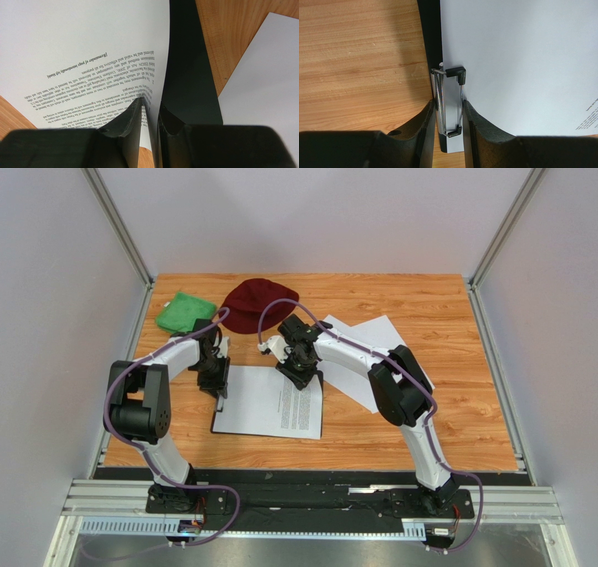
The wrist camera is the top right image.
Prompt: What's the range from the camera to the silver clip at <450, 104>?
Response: 0.153m

